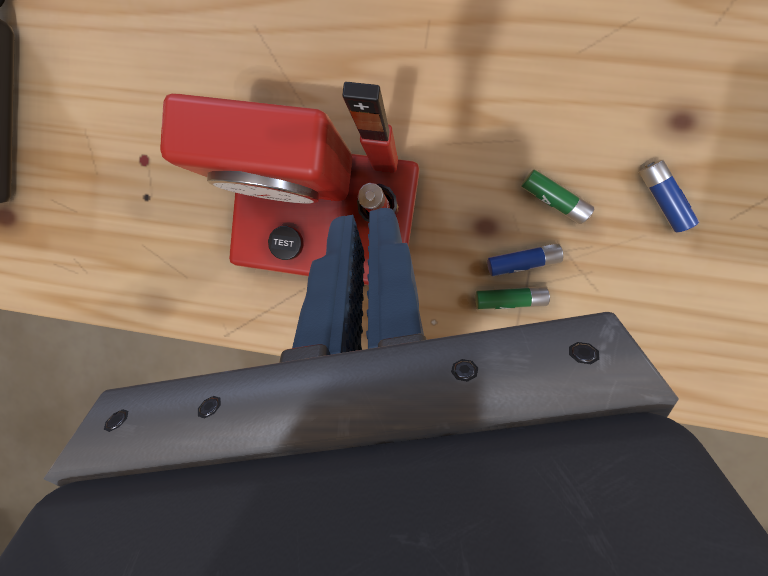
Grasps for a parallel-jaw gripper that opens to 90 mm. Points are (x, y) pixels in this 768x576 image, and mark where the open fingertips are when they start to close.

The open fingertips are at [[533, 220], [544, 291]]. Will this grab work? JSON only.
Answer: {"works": false, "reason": "blocked"}

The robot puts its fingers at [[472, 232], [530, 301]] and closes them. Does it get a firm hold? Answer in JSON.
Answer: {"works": false, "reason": "blocked"}

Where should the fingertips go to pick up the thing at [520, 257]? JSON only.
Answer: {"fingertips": [[474, 264], [570, 253]]}

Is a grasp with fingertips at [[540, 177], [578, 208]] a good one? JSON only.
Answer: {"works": false, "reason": "too_narrow"}

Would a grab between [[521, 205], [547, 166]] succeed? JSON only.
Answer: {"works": true}

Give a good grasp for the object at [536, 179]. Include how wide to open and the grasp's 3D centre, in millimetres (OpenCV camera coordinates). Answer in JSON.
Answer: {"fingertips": [[538, 220], [569, 176]], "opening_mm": 36, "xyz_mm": [120, -63, 243]}

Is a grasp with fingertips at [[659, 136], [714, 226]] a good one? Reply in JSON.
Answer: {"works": false, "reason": "misses"}

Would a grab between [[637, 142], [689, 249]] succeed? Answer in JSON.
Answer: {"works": true}

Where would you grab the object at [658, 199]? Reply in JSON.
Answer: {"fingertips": [[638, 211], [687, 182]]}

